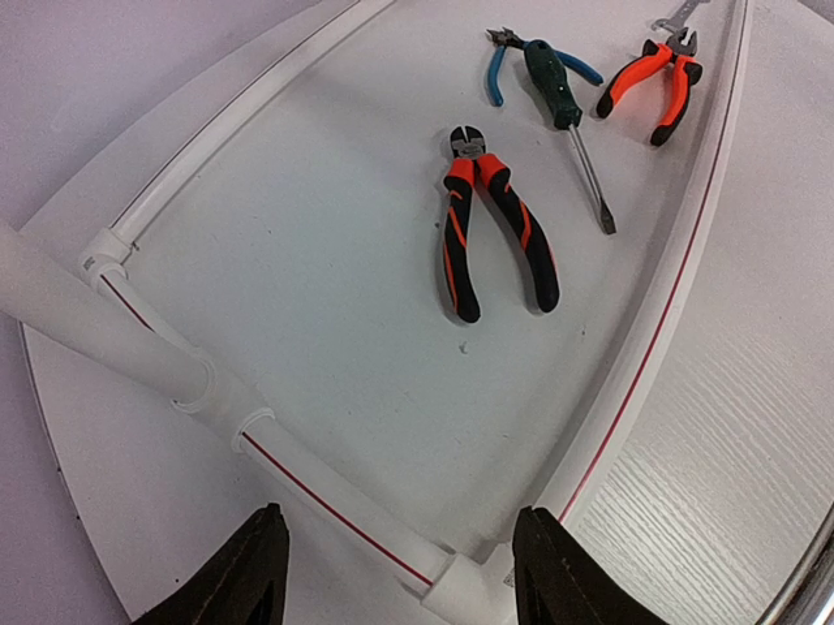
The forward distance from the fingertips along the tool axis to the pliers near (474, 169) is 251 millimetres.
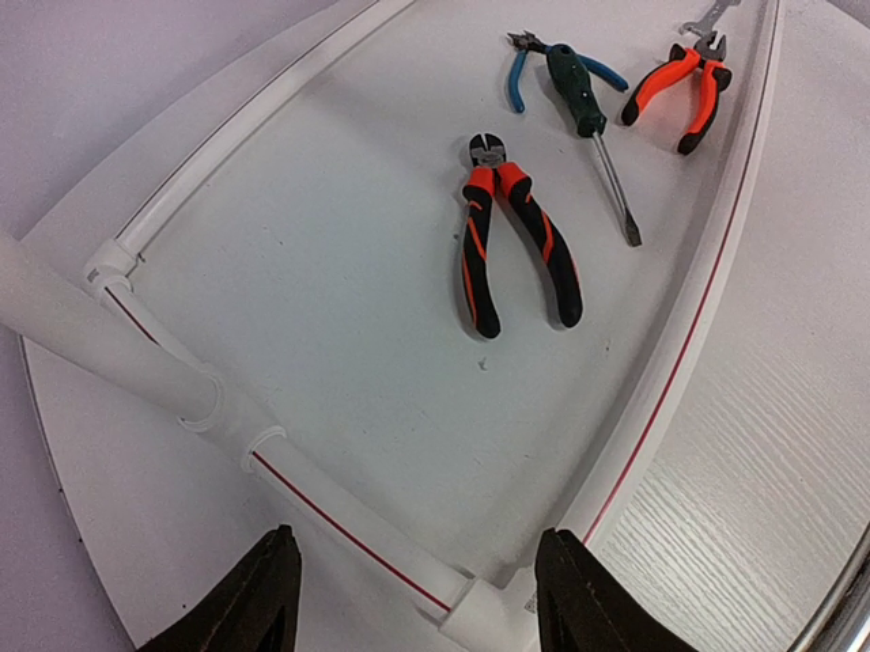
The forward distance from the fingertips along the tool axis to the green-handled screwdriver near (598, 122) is 283 millimetres.
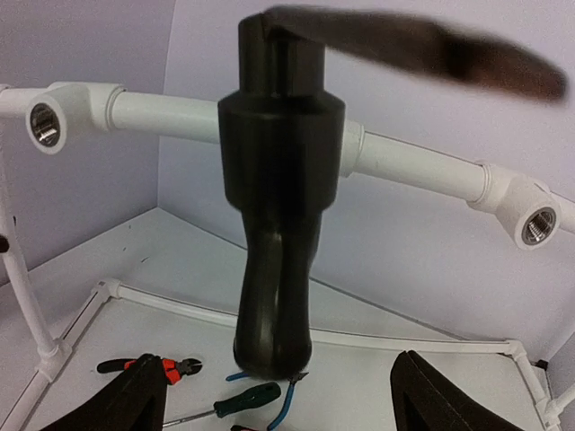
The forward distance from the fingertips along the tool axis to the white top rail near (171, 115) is 116 millimetres.
